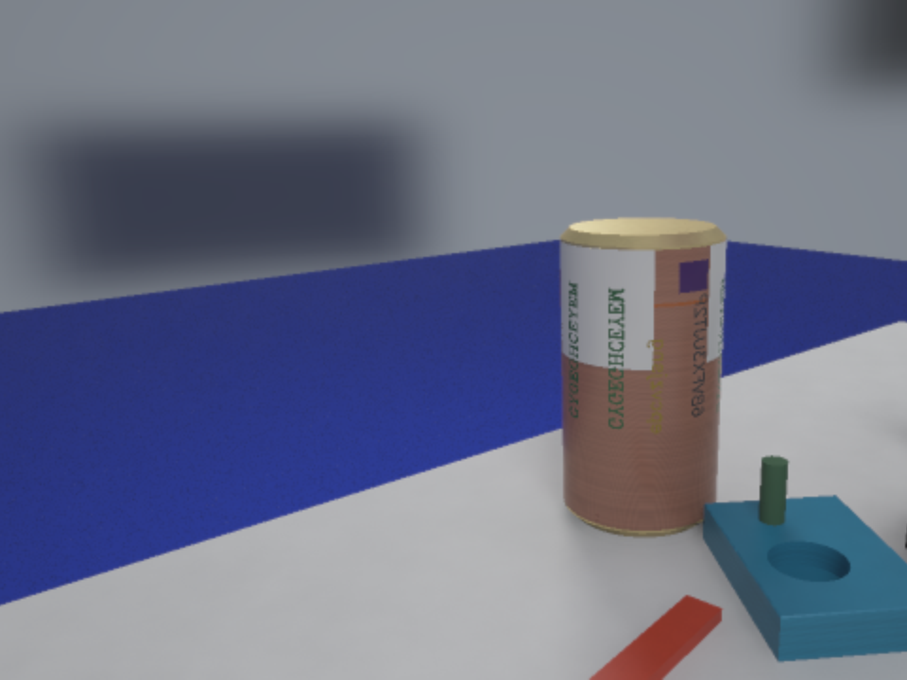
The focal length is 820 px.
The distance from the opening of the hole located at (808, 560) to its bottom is 0.9 centimetres.
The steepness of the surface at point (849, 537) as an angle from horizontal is 0 deg.
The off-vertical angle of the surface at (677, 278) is 0 deg.
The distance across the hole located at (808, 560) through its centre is 2.7 centimetres.
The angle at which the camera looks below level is 14 deg.
